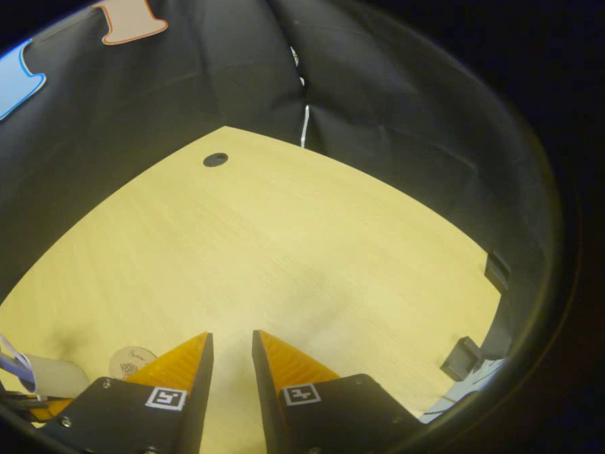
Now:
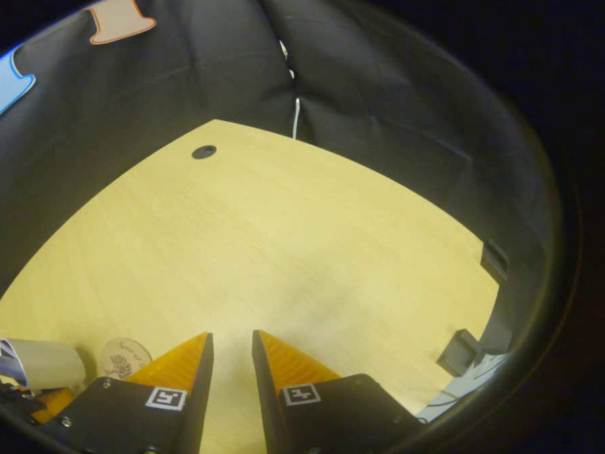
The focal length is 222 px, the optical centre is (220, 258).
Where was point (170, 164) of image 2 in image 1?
[181, 171]
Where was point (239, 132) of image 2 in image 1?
[249, 140]
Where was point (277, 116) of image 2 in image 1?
[287, 124]
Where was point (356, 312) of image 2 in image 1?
[361, 319]
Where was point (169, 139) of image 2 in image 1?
[179, 145]
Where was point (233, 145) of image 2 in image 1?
[243, 153]
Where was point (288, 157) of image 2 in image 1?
[297, 166]
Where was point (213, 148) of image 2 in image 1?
[224, 156]
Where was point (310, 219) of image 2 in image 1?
[317, 228]
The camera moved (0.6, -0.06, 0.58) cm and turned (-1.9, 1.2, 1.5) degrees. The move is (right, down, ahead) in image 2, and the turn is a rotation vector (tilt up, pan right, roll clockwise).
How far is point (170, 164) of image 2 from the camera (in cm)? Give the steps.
Match in image 1: (181, 171)
Lens distortion: too large to triangulate
Depth by eye: about 46.1 cm
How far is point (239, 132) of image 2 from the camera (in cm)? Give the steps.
Match in image 1: (249, 140)
Lens distortion: too large to triangulate
Depth by eye: about 46.8 cm
